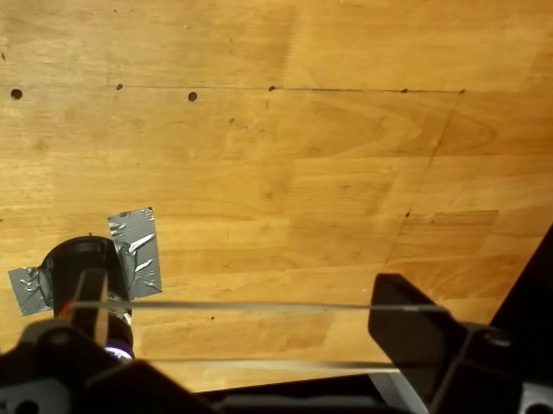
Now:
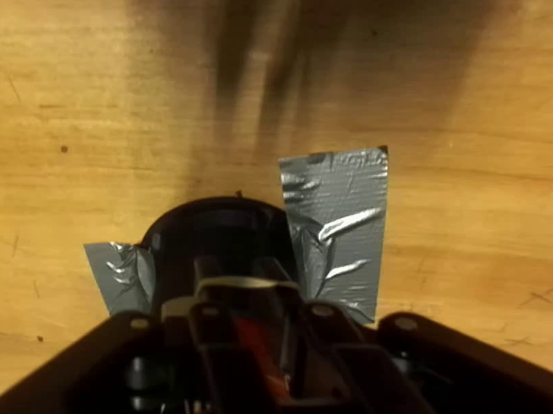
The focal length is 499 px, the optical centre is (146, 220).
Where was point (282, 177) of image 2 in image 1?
[109, 224]
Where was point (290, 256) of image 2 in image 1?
[116, 263]
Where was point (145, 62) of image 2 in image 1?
[43, 178]
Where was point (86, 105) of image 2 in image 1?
[13, 198]
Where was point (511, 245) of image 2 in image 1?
[210, 244]
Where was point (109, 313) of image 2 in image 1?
[22, 311]
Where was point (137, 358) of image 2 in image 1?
on the gripper
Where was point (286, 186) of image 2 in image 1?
[111, 228]
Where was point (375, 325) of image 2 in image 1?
[162, 293]
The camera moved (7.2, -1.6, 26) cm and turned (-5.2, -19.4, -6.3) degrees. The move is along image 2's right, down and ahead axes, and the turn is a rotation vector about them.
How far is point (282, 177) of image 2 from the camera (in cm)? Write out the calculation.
Same point in image 1: (109, 224)
Lens distortion: small
Corrected for the turn = (109, 224) rotated by (5.2, 19.4, 6.3) degrees = (284, 183)
Parallax in y = 183 − 177 = 6 px, too small to triangulate
Depth by eye ≈ 24.5 cm
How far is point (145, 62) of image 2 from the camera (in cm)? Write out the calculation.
Same point in image 1: (43, 178)
Lens distortion: small
Corrected for the turn = (43, 178) rotated by (5.2, 19.4, 6.3) degrees = (221, 130)
Parallax in x = 221 − 145 = 76 px
Pixels from centre = 221 − 146 = 75 px
Depth = (focal length × move right − pixels from centre × move ahead) / parallax = (499 × 7.2 − 75 × 26) / 76 = (3592.8 − 1950) / 76 = 1642.8 / 76 = 21.6 cm
